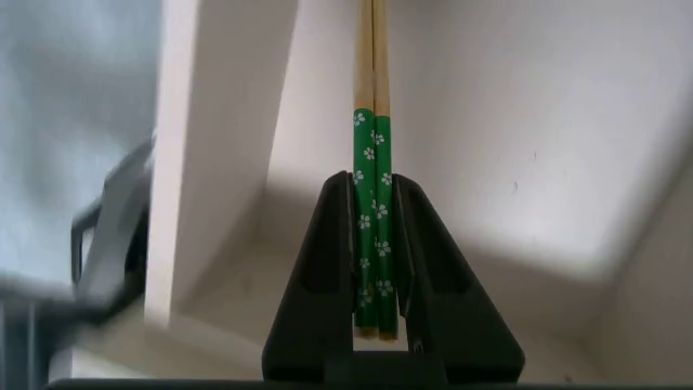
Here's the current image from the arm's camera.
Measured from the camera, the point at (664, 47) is 254 millimeters away.
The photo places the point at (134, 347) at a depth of 222 millimeters.
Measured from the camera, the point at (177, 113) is 178 millimeters away.
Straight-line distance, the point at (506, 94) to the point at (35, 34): 983 millimeters.
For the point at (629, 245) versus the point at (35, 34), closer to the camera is the point at (629, 245).
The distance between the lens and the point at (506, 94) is 285 millimeters.
